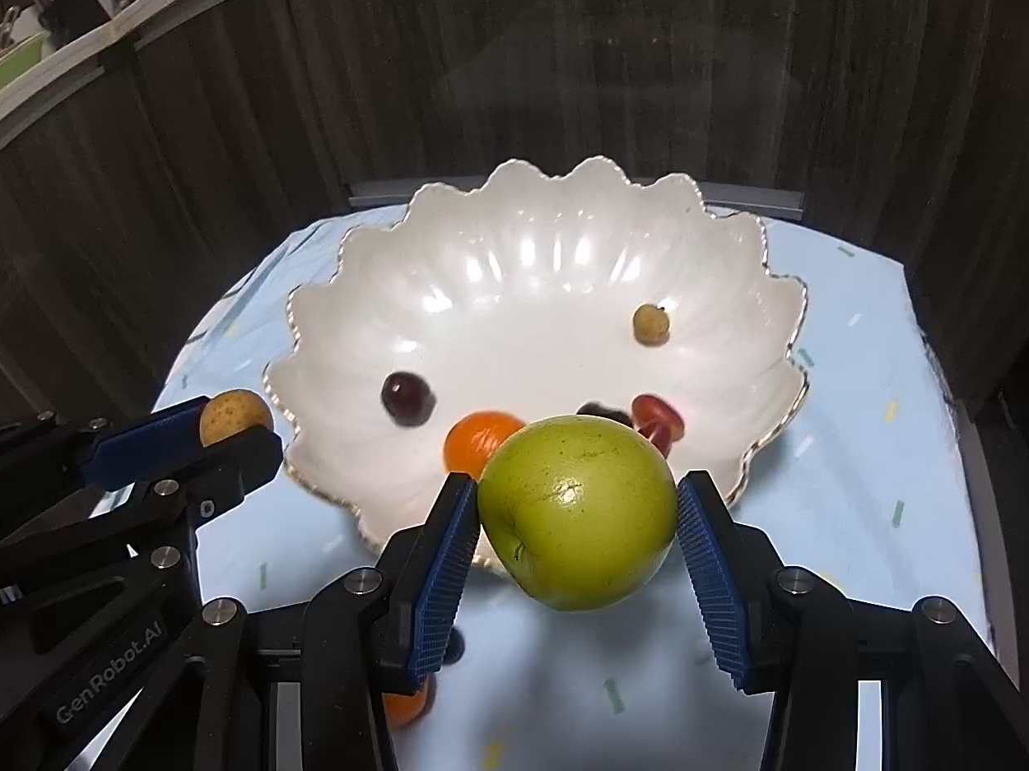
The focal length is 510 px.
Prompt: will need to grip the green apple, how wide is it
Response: 0.043 m

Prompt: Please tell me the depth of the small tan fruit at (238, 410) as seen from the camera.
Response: 0.131 m

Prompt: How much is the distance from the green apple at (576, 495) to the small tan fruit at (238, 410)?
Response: 0.109 m

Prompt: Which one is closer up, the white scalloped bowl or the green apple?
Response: the green apple

